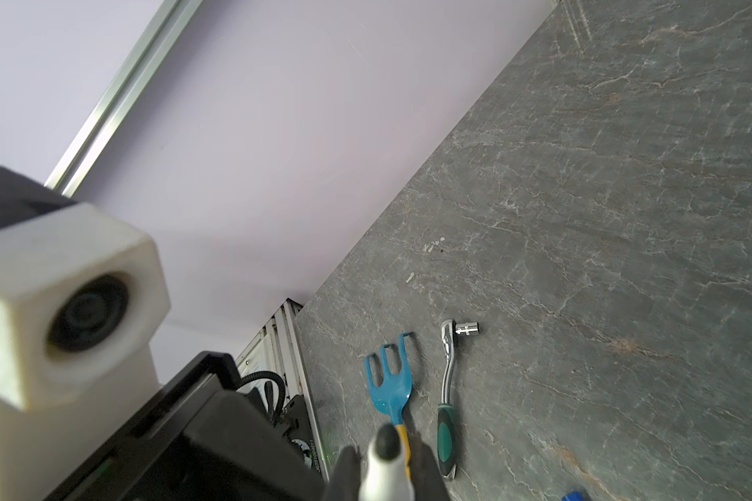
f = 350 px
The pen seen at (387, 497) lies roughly 3.1 cm from the fingertips.
